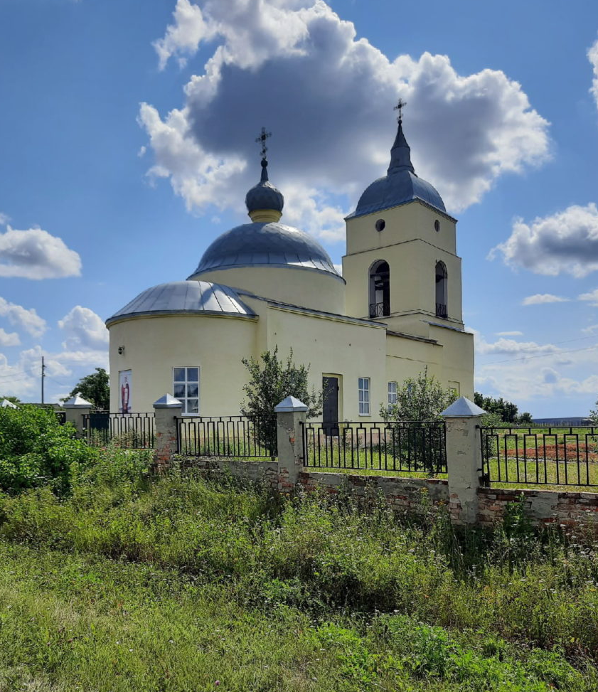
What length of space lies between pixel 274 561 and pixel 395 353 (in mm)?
14535

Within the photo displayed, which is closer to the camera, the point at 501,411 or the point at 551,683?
the point at 551,683

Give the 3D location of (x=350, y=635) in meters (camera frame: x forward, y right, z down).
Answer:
(4.98, 0.46, 2.61)

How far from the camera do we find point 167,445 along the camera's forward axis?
10.4 metres

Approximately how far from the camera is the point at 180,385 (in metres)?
14.3

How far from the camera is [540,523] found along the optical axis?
6.68 m

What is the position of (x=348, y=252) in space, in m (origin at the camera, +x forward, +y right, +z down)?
(24.87, 2.22, -4.25)

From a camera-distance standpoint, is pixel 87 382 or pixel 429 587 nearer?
pixel 429 587

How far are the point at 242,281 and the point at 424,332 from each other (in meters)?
8.21

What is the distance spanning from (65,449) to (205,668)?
6.72 metres

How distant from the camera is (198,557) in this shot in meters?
6.92

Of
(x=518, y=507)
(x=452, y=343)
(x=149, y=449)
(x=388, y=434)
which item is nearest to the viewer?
(x=518, y=507)

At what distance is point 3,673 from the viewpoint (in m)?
4.28

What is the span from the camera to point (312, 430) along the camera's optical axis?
28.5 feet

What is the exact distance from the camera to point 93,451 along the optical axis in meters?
10.6

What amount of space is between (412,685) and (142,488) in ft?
22.0

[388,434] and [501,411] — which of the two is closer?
[388,434]

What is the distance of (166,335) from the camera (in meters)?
14.4

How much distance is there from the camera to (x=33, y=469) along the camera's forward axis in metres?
9.62

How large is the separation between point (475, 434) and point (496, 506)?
91 centimetres

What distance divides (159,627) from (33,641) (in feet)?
3.50

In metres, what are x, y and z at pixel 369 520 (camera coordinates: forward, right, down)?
(7.34, 0.94, 2.31)

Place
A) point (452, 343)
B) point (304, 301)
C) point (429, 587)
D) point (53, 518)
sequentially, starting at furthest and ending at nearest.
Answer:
1. point (452, 343)
2. point (304, 301)
3. point (53, 518)
4. point (429, 587)
